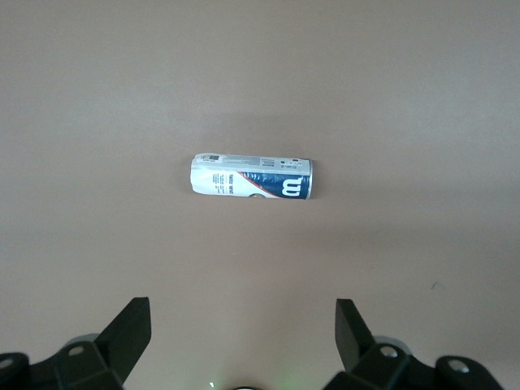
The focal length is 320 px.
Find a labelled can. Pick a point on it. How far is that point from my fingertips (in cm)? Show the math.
Where the fingertips would meet: pixel (242, 317), depth ~ 16.4 cm
Labelled can: pixel (253, 176), depth ~ 54.5 cm
Ahead = object depth - fingertip depth = 54.5 - 16.4 = 38.1 cm
Right of the fingertips ~ -0.5 cm
Down from the fingertips ~ -10.0 cm
Total distance = sqrt(ahead**2 + right**2 + down**2) = sqrt(38.1**2 + (-0.5)**2 + (-10.0)**2) = 39.4 cm
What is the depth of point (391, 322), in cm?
66.2
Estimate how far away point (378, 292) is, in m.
0.651
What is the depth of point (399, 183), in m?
0.612
